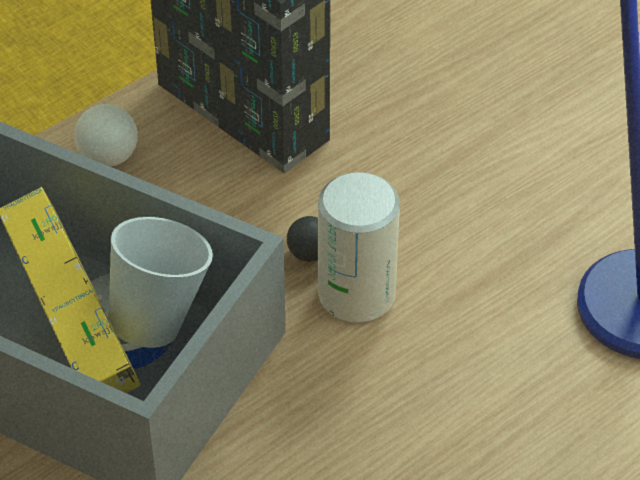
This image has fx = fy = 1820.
What's the distance from my viewpoint to the ball at x=304, y=238?
A) 4.3 metres B) 7.0 metres C) 2.6 metres D) 1.6 metres
D
How far apart are the ball at x=304, y=238 and the cup at x=149, y=294 in real space, point to point, in m?
0.2 metres
Is the box at x=66, y=292 out past 3 metres from the camera?
A) No B) Yes
A
